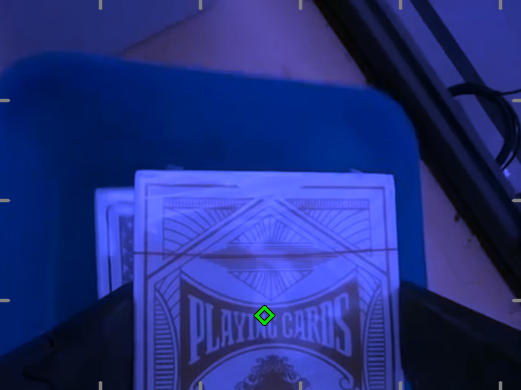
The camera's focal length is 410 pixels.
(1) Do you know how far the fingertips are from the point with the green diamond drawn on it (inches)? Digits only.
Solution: 0.6
